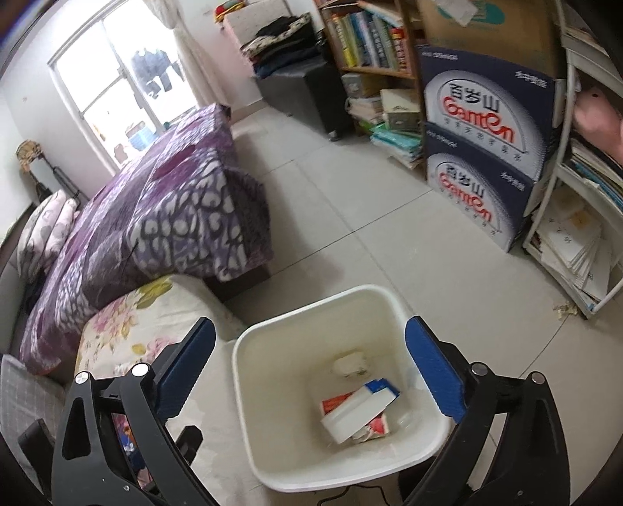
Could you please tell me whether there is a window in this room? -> Yes, there is a window in the room.
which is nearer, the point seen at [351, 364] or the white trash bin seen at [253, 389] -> the white trash bin
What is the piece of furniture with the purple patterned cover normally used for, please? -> Sleeping or resting
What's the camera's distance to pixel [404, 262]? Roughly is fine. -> 591 millimeters
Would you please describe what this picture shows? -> A black gripper with blue pads is held over a white bin containing a few discarded items, in a tiled bedroom with a purple-covered bed, stacked boxes and shelves of books and papers.
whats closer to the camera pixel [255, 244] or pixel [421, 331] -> pixel [421, 331]
